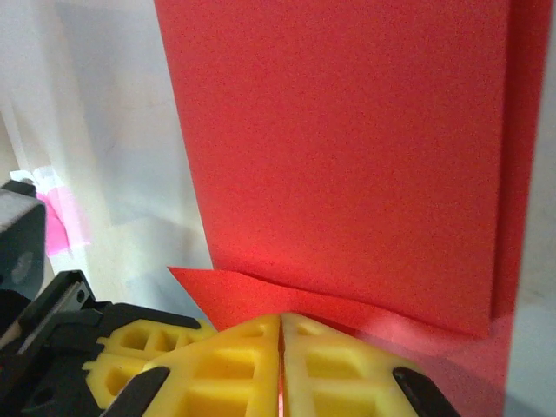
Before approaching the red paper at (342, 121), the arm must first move 1.3 centimetres right and 5.5 centimetres up.
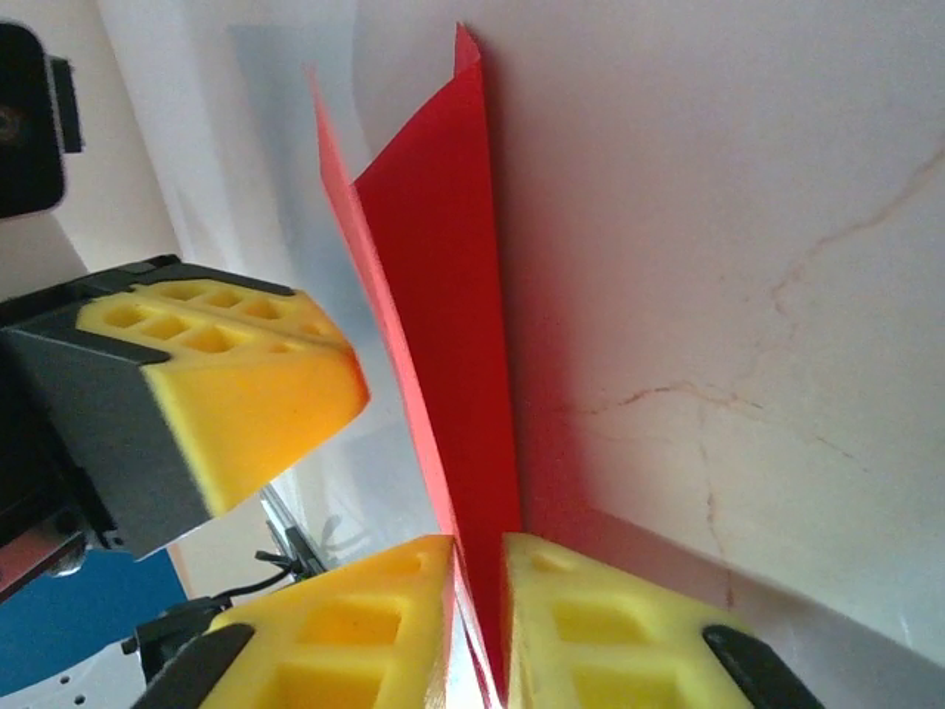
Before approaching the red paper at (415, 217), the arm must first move 1.1 centimetres left and 4.8 centimetres up.
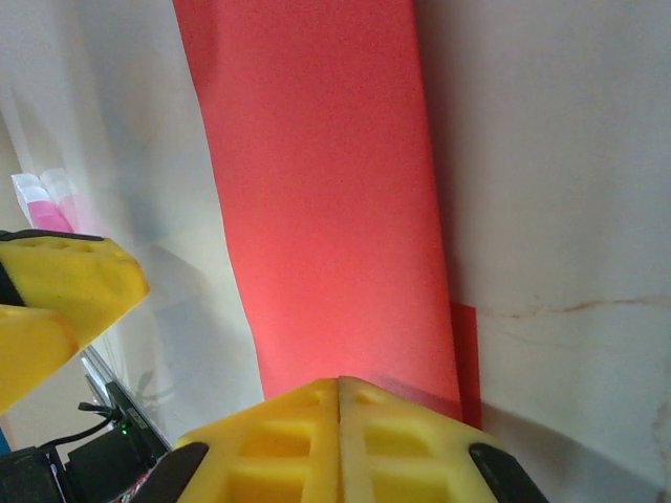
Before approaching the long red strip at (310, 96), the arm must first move 0.7 centimetres left and 6.1 centimetres up.
